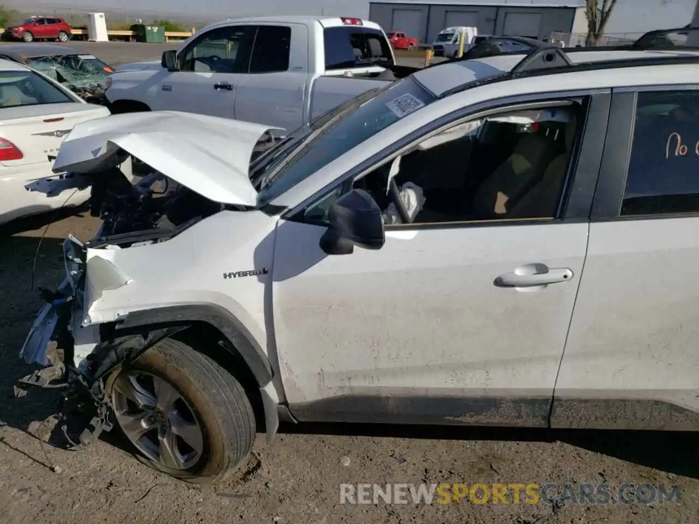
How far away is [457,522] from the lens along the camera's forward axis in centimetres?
249

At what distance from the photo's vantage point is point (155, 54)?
100 ft

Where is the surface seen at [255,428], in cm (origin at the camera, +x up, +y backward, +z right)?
(-85, -282, -48)

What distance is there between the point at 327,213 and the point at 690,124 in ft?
5.02

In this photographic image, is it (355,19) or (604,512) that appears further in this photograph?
(355,19)

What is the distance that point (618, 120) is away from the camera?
220 centimetres

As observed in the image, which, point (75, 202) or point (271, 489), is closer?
point (271, 489)

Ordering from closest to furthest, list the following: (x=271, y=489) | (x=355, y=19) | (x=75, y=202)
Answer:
(x=271, y=489) → (x=75, y=202) → (x=355, y=19)

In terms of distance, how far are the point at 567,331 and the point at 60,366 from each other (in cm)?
229

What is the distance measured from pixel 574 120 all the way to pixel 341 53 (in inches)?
185

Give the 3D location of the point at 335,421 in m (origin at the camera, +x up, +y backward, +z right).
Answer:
(-0.76, -2.63, -0.07)

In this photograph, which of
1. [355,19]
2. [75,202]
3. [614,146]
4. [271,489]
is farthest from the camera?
[355,19]

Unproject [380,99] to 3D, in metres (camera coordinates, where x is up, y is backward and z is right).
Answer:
(0.85, -2.89, 0.16)

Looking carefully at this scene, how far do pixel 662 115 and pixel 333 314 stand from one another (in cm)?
157

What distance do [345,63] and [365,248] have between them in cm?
483

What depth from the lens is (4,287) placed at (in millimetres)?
4391

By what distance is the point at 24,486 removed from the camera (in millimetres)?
2633

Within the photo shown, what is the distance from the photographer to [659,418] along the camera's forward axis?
2.45 meters

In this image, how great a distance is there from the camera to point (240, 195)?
2395 mm

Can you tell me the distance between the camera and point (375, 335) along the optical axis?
2.32m

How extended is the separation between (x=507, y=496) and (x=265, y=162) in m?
2.07

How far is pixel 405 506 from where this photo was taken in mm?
2572

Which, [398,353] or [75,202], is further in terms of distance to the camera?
[75,202]
